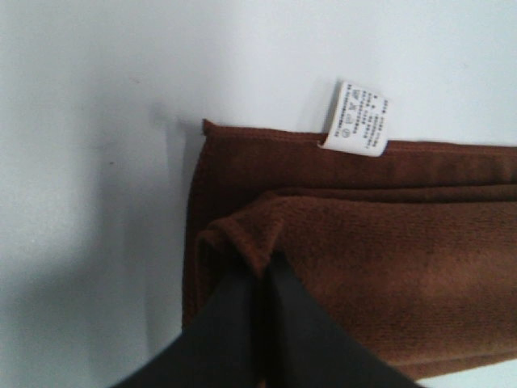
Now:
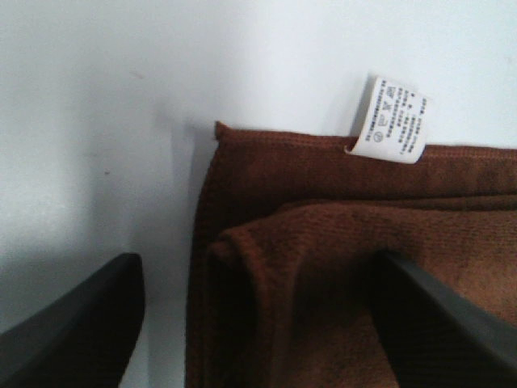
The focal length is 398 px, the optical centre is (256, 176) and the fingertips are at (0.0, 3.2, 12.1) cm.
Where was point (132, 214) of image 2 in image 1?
[132, 202]
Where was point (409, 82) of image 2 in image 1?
[374, 84]
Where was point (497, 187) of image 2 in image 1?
[457, 178]
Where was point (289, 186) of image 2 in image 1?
[269, 175]
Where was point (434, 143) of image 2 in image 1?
[396, 139]
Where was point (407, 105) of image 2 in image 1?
[370, 105]
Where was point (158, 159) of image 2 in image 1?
[155, 152]
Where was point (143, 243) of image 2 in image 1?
[143, 227]
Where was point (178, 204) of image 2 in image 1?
[172, 191]
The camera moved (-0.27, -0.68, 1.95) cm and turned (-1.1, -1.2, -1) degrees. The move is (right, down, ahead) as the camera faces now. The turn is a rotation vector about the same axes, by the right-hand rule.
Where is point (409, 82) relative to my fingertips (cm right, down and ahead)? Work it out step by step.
Same point in image 1: (374, 84)
Lens distortion: small
Without the rotation = (374, 84) rotated by (1.1, 1.2, 1) degrees = (385, 77)
Shift in x = 385 − 409 = -24 px
Pixels from centre = 385 − 256 = 129 px
Depth = (focal length × move right − pixels from centre × move ahead) / shift = (398 × (-0.27) − 129 × 1.95) / (-24) = (-107.46 − 251.55) / (-24) = -359.01 / (-24) = 15.0 cm
Right of the camera = (x − centre x) × depth / focal length = (409 − 256) × 15.0 / 398 = 5.8 cm
Down from the camera = (y − centre y) × depth / focal length = (82 − 176) × 15.0 / 398 = -3.5 cm
Offset = (right, down, depth) − fingertips = (5.8, -3.5, 15.0) − (0.0, 3.2, 12.1) = (5.8, -6.7, 2.9) cm
Between the fingers? no
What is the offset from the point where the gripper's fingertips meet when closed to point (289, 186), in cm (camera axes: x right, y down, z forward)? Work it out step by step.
Same point in image 1: (269, 175)
Lens distortion: small
Without the rotation = (269, 175) rotated by (1.1, 1.2, 1) degrees = (277, 168)
Shift in y = 168 − 186 = -18 px
Pixels from centre = 168 − 176 = -8 px
Depth = (focal length × move down − pixels from centre × move ahead) / shift = (398 × (-0.68) − (-8) × 1.95) / (-18) = (-270.64 − (-15.6)) / (-18) = -255.04 / (-18) = 14.2 cm
Right of the camera = (x − centre x) × depth / focal length = (289 − 256) × 14.2 / 398 = 1.2 cm
Down from the camera = (y − centre y) × depth / focal length = (186 − 176) × 14.2 / 398 = 0.4 cm
Offset = (right, down, depth) − fingertips = (1.2, 0.4, 14.2) − (0.0, 3.2, 12.1) = (1.2, -2.8, 2.1) cm
Between the fingers? no
